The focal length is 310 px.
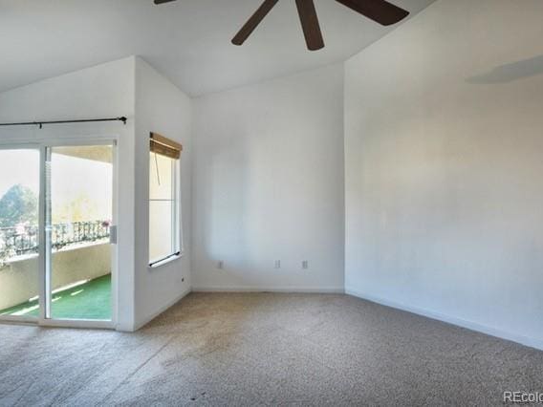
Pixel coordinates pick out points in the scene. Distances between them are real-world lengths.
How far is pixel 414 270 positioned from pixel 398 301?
1.53 feet

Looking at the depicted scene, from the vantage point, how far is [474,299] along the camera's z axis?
3231mm

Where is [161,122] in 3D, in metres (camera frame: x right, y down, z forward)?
(-1.35, -0.99, 3.83)

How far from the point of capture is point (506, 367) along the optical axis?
2494 millimetres

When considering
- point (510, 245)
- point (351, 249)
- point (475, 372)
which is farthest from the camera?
point (351, 249)

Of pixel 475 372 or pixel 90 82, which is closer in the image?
pixel 475 372

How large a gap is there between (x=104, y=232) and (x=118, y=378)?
1.55 meters

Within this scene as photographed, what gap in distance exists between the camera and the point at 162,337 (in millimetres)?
3083

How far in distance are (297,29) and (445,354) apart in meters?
3.53

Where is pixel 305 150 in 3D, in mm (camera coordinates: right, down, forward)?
(506, -790, 4633)

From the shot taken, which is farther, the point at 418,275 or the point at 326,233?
the point at 326,233

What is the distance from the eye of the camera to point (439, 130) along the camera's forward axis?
3.50 metres

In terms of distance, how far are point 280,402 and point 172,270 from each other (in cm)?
251

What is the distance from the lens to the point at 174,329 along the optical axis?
3.30 metres

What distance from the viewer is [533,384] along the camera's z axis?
226 cm

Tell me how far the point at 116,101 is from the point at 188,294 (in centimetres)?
275

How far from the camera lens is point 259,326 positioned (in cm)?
337

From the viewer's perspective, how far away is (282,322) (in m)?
3.47

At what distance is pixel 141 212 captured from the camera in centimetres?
343

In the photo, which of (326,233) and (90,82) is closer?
(90,82)

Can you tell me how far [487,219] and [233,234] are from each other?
3.19 metres

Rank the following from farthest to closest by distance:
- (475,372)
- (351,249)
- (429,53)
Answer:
(351,249)
(429,53)
(475,372)

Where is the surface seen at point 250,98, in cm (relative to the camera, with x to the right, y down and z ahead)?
(-31, -158, 471)
